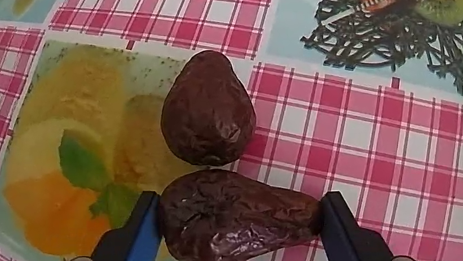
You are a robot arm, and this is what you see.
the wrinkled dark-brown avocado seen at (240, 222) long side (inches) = 2.0
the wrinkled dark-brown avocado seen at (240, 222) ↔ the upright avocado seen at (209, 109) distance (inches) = 1.5
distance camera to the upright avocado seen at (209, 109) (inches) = 4.6
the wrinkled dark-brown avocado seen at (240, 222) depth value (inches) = 4.1
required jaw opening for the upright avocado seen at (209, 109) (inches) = 1.3
